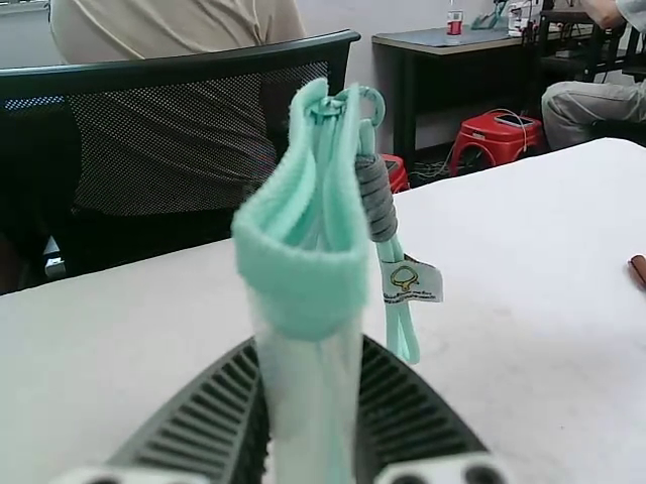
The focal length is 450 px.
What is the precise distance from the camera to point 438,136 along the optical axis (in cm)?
223.5

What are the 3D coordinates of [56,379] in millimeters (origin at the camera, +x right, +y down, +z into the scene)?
(-198, 101, 338)

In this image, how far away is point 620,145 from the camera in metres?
0.61

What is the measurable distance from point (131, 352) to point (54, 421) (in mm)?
69

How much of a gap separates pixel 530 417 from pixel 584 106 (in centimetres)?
159.4

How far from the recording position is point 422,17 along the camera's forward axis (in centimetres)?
213.0

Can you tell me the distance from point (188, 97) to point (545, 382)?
0.50 m

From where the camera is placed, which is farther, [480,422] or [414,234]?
[414,234]

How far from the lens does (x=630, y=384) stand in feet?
0.94

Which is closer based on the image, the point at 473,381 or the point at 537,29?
the point at 473,381

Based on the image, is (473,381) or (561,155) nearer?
(473,381)

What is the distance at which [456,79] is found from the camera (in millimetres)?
2116

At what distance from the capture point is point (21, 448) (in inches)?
11.35

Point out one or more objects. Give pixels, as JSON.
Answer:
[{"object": "pouch", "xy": [304, 268]}]

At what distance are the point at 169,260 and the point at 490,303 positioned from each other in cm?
30.9

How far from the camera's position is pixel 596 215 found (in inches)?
18.17

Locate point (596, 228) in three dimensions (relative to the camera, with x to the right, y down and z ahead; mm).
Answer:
(263, -14, 442)

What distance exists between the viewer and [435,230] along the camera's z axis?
467 millimetres
